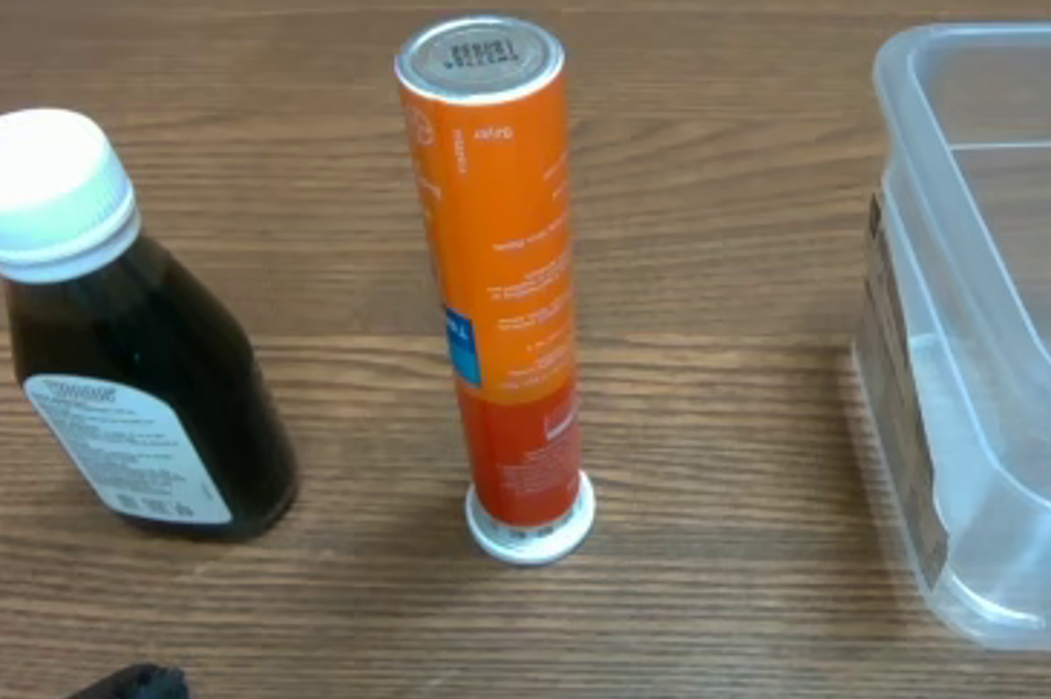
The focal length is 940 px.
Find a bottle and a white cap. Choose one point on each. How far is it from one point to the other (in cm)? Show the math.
Bottle: pixel (142, 384), depth ≈ 20.0 cm
White cap: pixel (33, 176), depth ≈ 16.9 cm
Gap in the image plane ≈ 3.8 cm
Depth gap = 20.0 − 16.9 = 3.1 cm
Straight-line distance = √(gap in the image plane² + depth gap²) = √(3.8² + 3.1²) = 4.9 cm
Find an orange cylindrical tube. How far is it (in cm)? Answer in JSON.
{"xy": [479, 67], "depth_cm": 14.9}
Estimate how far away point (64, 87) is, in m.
0.387
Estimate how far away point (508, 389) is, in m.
0.194
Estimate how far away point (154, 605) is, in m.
0.234
